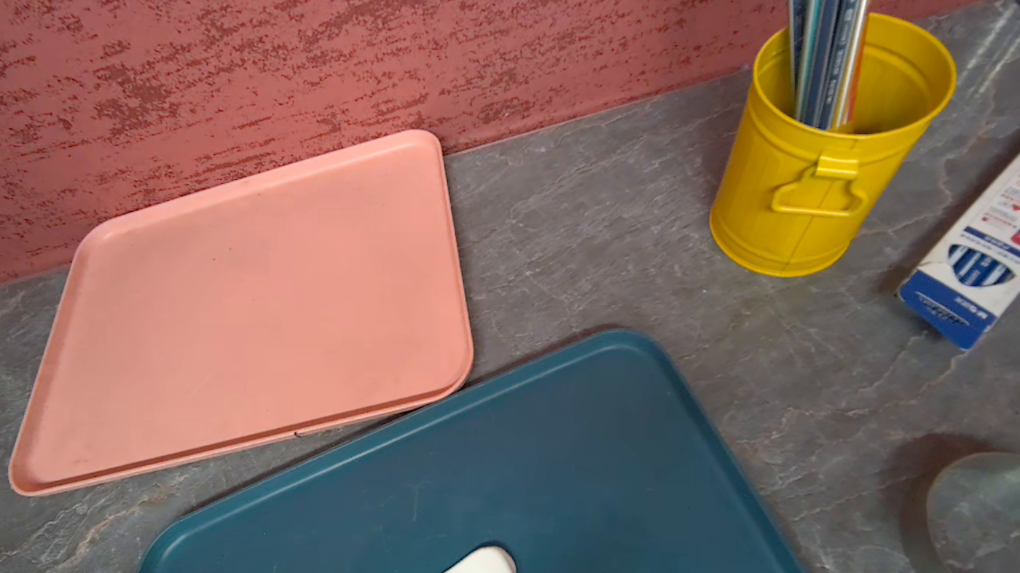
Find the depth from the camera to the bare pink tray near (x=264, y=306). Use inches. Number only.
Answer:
16.6
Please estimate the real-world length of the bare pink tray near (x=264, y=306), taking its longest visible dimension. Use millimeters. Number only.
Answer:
382
